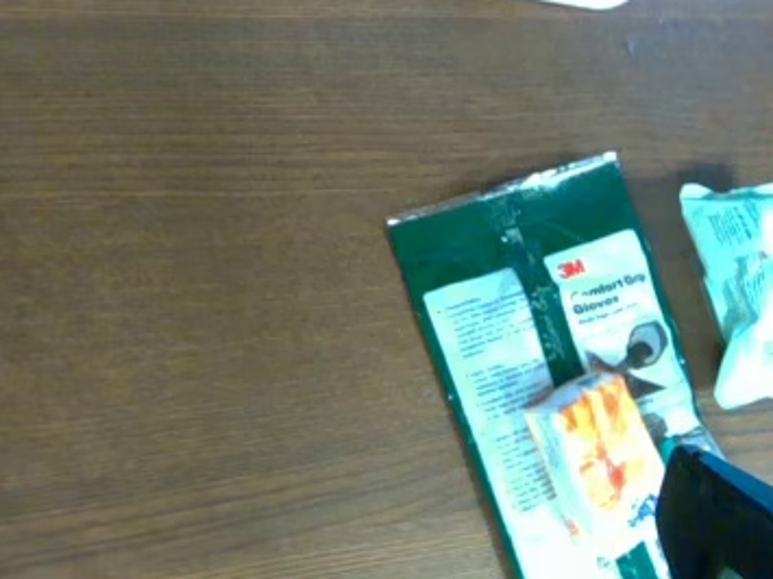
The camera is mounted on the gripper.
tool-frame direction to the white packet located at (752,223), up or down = Down
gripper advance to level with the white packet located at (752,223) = 279 millimetres
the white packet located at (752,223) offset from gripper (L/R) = Right: 238 millimetres
